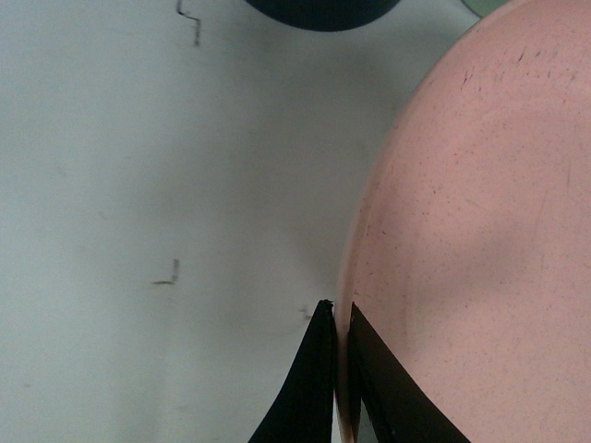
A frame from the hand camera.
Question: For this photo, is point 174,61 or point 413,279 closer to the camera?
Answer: point 413,279

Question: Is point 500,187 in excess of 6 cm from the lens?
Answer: yes

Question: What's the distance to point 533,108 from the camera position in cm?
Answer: 14.5 cm

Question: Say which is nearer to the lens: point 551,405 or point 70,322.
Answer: point 551,405

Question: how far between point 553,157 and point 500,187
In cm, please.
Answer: 3.2 cm

